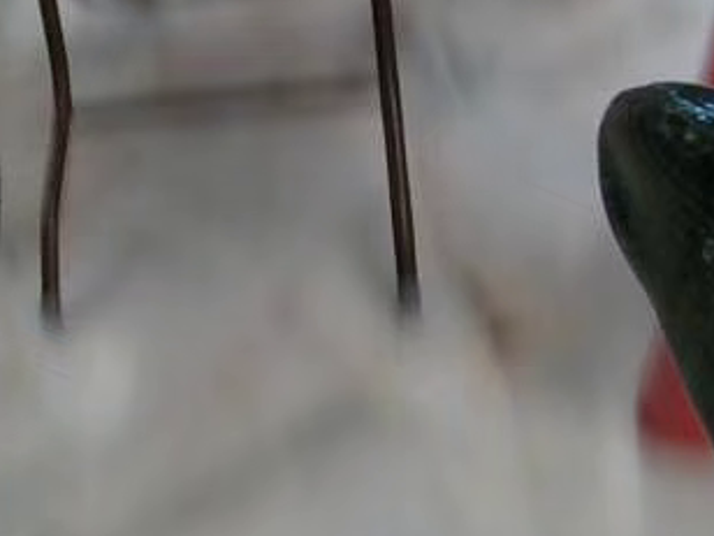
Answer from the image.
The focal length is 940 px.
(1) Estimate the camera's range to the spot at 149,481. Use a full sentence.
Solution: The spot at 149,481 appears at a camera distance of 91.8 centimeters.
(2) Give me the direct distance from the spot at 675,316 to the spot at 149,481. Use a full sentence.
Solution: A straight line from the spot at 675,316 to the spot at 149,481 would be 88.1 centimeters long.
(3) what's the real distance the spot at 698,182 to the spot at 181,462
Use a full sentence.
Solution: The distance separating the spot at 698,182 and the spot at 181,462 is roughly 88.7 centimeters.
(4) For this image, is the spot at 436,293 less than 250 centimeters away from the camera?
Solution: yes
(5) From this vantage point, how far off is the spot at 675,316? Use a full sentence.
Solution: Judging by eye, the spot at 675,316 is 9.3 centimeters from the camera.
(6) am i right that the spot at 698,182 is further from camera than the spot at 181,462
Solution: no
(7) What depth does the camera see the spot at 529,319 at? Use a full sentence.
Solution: The photo places the spot at 529,319 at a depth of 98.0 centimeters.
